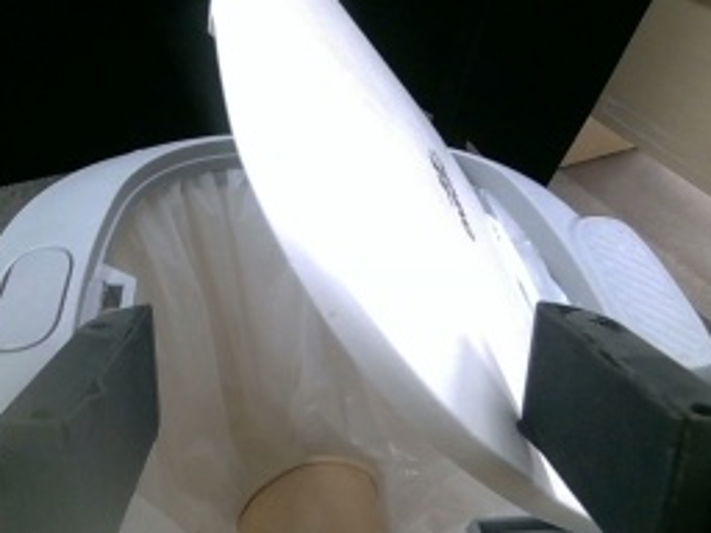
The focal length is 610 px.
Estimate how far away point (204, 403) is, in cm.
28.2
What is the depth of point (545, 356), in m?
0.092
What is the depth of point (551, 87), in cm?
117.4
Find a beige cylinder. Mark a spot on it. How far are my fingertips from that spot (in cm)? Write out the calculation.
Where the fingertips would meet: at (338, 342), depth ≈ 11.2 cm
Beige cylinder: at (306, 523), depth ≈ 27.9 cm
Forward = object depth - fingertip depth = 27.9 - 11.2 = 16.7 cm
Right of the fingertips ≈ -0.1 cm
Down from the fingertips ≈ 9.3 cm
Distance = √(forward² + right² + down²) = √(16.7² + (-0.1)² + 9.3²) = 19.1 cm
